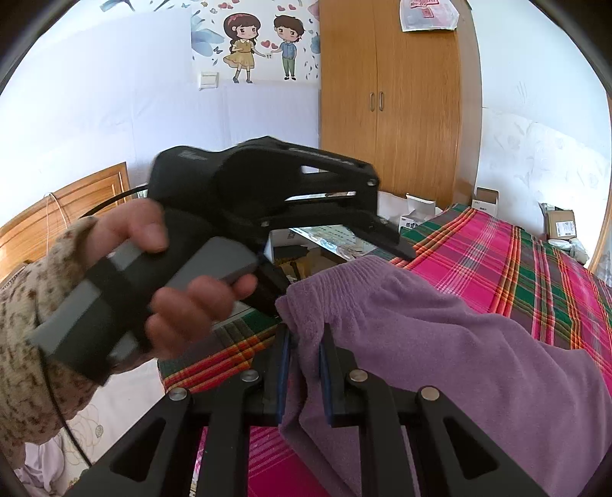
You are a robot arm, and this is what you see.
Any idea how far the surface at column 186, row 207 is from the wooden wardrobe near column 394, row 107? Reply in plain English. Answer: Looks like 1100 mm.
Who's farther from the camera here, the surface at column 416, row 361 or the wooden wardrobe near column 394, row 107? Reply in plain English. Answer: That would be the wooden wardrobe near column 394, row 107.
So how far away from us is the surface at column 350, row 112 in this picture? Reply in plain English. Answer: I'd say 1009 mm.
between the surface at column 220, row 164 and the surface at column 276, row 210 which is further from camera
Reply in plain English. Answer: The surface at column 276, row 210 is the more distant one.
